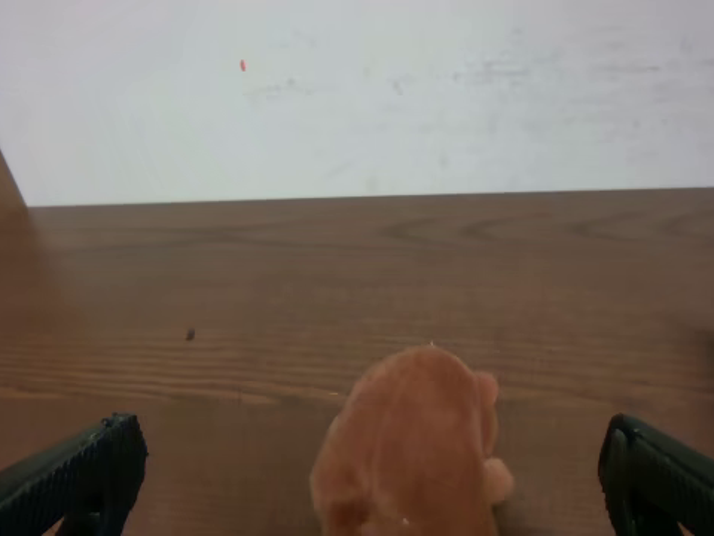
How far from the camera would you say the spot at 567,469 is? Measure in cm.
The camera is 26.9cm from the spot at 567,469.
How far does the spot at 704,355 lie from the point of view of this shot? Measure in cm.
Looks like 33.5cm.
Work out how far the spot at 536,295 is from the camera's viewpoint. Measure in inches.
Roughly 16.1in from the viewpoint.
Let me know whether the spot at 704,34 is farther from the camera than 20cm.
Yes
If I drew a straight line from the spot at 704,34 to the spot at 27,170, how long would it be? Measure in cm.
That's roughly 82.9cm.
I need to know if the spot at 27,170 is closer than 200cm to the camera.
Yes
